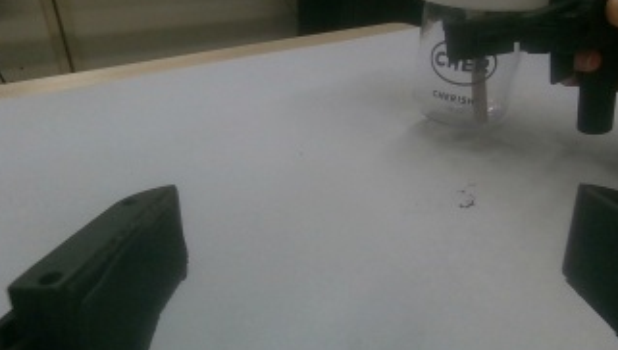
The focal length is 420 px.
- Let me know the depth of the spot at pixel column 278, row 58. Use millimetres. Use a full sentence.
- In this image, the depth of the spot at pixel column 278, row 58 is roughly 464 mm.
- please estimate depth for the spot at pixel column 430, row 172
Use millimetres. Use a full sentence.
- The estimated depth of the spot at pixel column 430, row 172 from the camera is 280 mm.
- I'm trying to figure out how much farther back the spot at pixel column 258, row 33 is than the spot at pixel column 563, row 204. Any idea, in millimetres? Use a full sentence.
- Along the optical axis, the spot at pixel column 258, row 33 is offset behind the spot at pixel column 563, row 204 by 1547 mm.
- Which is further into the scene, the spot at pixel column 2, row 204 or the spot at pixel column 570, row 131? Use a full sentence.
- Given the spot at pixel column 2, row 204 and the spot at pixel column 570, row 131, the farther one from the lens is the spot at pixel column 570, row 131.
